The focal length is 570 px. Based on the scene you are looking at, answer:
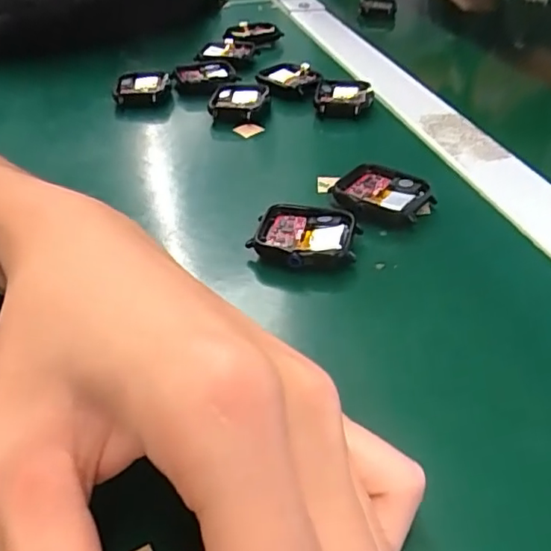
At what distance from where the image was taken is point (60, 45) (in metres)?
0.454

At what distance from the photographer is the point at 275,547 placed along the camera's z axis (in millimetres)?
99

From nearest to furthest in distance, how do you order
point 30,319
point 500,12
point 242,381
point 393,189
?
1. point 242,381
2. point 30,319
3. point 393,189
4. point 500,12

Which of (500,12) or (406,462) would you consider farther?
(500,12)

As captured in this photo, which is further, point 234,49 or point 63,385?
point 234,49

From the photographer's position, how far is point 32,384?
0.128 metres

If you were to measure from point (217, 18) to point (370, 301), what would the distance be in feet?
1.372

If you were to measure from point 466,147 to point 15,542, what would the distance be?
31.0cm

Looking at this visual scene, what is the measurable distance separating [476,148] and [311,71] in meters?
0.139

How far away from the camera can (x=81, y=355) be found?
126mm

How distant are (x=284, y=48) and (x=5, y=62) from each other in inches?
9.13

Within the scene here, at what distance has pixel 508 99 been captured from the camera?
151.1 cm

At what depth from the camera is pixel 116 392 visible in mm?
119

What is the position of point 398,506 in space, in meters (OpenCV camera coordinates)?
(0.032, 0.060, 0.148)

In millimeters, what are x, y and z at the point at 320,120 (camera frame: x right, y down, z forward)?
(30, -103, 378)

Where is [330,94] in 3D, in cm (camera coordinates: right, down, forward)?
(3.8, -12.4, 39.1)

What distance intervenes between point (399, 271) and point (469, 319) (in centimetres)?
3.8

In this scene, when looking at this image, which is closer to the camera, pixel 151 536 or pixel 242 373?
pixel 242 373

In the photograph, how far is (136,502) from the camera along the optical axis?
157mm

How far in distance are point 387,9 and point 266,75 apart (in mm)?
231

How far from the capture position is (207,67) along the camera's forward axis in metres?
0.425

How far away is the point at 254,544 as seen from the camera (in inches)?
3.90

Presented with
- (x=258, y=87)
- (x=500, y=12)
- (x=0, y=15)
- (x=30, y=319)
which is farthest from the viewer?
(x=500, y=12)
